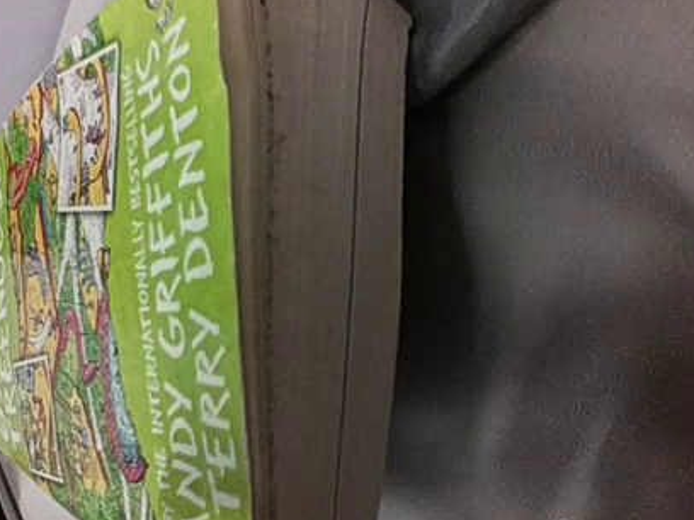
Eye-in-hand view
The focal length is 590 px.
Q1. Depth reading at the surface at <142, 24>?
A1. Around 11 cm

Q2. For the log: distance between the surface at <4, 197> and the surface at <271, 254>?
A2. Around 14 cm

Q3. What distance separates the surface at <271, 254> from the camera?
A3. Around 10 cm

Q4. How far back from the lens is the surface at <4, 197>?
A4. Around 18 cm

Q5. between the surface at <63, 367> and the surface at <369, 344> which is further from camera
A5. The surface at <63, 367>

Q6. Judge whether the surface at <201, 369> lies more than 4 cm away from the camera.
A6. Yes

